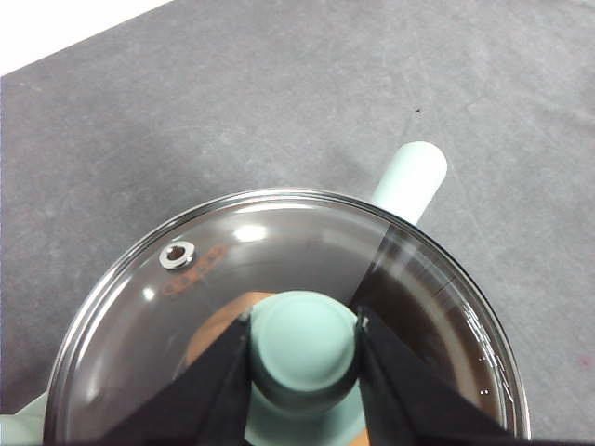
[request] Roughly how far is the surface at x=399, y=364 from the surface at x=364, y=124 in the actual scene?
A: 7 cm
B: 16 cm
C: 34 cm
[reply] C
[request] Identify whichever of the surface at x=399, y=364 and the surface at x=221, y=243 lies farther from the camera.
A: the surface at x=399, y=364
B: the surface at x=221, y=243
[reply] B
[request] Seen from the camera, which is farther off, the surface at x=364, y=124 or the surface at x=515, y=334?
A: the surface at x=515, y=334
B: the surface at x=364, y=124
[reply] B
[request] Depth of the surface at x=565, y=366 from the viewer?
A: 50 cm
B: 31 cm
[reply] B
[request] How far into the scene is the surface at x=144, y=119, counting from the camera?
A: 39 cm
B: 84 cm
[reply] A
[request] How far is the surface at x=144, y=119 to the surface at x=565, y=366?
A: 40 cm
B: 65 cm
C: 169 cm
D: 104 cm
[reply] A
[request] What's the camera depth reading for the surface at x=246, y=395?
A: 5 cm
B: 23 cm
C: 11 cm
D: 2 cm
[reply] C
